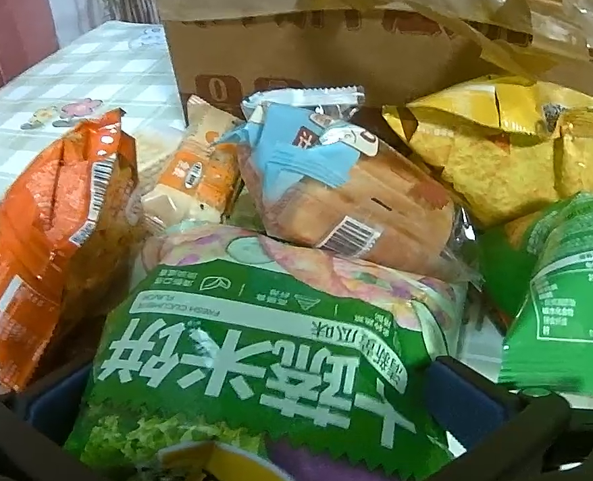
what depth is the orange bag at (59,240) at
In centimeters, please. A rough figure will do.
20 centimeters
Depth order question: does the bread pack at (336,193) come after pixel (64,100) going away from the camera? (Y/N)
N
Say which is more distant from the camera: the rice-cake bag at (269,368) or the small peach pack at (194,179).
The small peach pack
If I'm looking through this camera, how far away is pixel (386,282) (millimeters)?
139 millimeters
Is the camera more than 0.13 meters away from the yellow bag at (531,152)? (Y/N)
Y
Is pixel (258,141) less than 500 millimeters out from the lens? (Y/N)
Y
